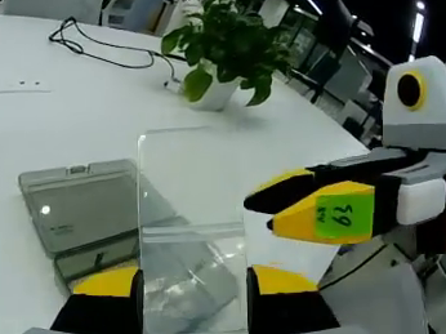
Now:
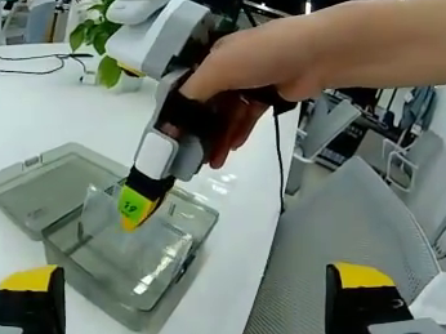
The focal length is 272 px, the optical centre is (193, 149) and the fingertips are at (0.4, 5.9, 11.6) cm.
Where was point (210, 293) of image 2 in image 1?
out of view
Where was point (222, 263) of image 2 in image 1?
[229, 332]
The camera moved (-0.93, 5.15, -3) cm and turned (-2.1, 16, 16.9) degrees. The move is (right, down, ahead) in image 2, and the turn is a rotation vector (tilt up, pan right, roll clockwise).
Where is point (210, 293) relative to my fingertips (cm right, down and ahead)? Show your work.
Match in image 1: out of view, so can't triangulate
Depth ≈ 25.0 cm
Right of the camera ≈ 1.8 cm
Down from the camera ≈ 14.7 cm
From the fingertips = (right, down, depth) - fingertips = (1.8, 14.7, 25.0) - (0.4, 5.9, 11.6) = (1.4, 8.8, 13.4) cm
Between the fingers? no
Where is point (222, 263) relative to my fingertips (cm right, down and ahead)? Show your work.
Match in image 1: (229, 332)
Lens distortion: too large to triangulate
Depth ≈ 29.4 cm
Right of the camera ≈ 3.4 cm
Down from the camera ≈ 13.2 cm
From the fingertips = (right, down, depth) - fingertips = (3.4, 13.2, 29.4) - (0.4, 5.9, 11.6) = (3.0, 7.3, 17.8) cm
Between the fingers? no
